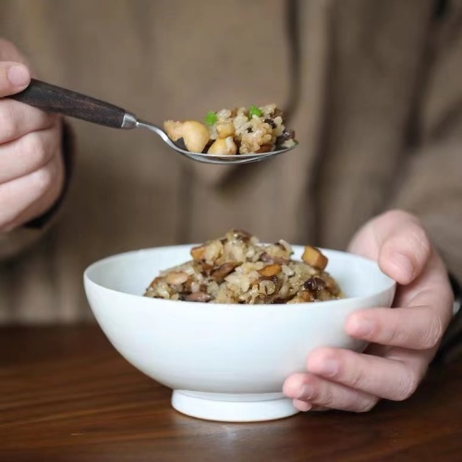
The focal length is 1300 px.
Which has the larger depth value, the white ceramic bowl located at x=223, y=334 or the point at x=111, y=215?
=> point at x=111, y=215
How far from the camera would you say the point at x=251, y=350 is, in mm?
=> 533
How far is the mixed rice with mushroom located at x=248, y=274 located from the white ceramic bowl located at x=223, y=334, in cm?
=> 5.1
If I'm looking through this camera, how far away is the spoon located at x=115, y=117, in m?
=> 0.595
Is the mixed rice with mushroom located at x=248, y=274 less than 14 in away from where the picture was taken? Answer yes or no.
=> No.
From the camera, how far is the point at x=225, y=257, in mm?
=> 602
